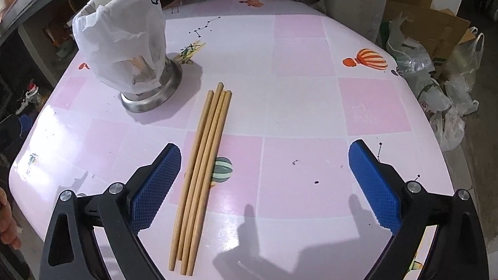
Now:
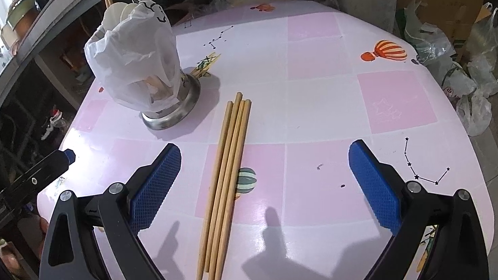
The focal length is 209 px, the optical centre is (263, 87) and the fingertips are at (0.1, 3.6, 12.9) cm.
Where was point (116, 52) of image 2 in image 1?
[106, 29]
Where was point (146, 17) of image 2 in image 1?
out of view
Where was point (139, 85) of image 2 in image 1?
[124, 64]
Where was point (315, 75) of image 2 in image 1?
[297, 74]
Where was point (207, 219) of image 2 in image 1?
[181, 206]
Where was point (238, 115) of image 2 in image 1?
[218, 105]
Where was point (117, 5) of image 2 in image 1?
out of view
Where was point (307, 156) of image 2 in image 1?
[284, 151]
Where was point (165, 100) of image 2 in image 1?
[147, 83]
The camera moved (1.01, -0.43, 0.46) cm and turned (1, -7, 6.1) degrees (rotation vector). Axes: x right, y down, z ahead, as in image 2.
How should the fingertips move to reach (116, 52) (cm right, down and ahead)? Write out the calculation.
In image 1: (106, 29)
Lens distortion: too large to triangulate
Depth by eye ≈ 18.3 cm
Right of the camera ≈ -15.9 cm
Down from the camera ≈ -3.7 cm
From the fingertips = (right, down, depth) - fingertips = (-15.9, -3.7, 18.3) - (0.1, 3.6, 12.9) = (-16.0, -7.3, 5.4) cm
Between the fingers? no
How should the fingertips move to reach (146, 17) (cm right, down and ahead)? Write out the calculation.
In image 1: out of view, so can't triangulate
Depth by eye ≈ 20.4 cm
Right of the camera ≈ -13.4 cm
Down from the camera ≈ -8.0 cm
From the fingertips = (right, down, depth) - fingertips = (-13.4, -8.0, 20.4) - (0.1, 3.6, 12.9) = (-13.5, -11.6, 7.5) cm
Between the fingers? no
